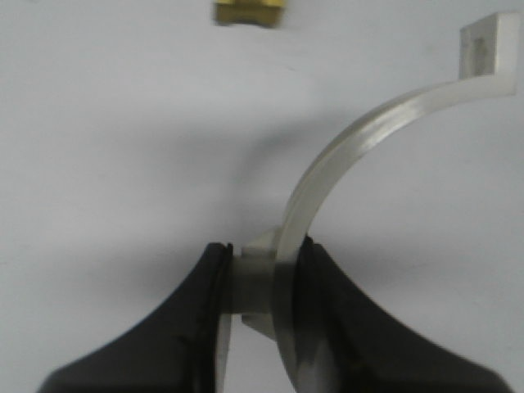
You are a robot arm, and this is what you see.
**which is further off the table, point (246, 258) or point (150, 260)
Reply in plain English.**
It's point (246, 258).

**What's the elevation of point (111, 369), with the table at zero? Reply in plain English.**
Its height is 15.8 centimetres.

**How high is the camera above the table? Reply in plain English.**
The camera is at 22.0 centimetres.

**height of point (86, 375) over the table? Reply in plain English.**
It's 16.0 centimetres up.

